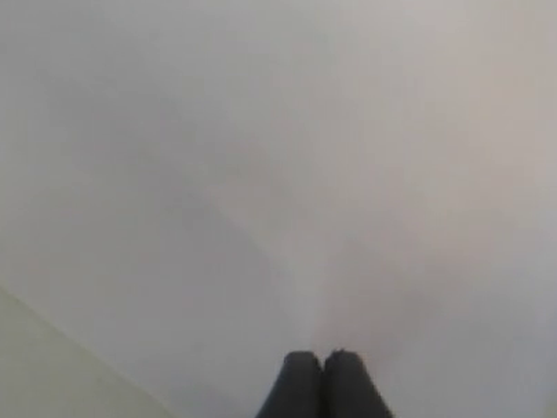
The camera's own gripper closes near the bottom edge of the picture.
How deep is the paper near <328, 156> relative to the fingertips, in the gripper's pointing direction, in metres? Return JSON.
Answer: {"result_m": 0.037}
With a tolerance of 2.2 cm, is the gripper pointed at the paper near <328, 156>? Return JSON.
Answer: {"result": false}
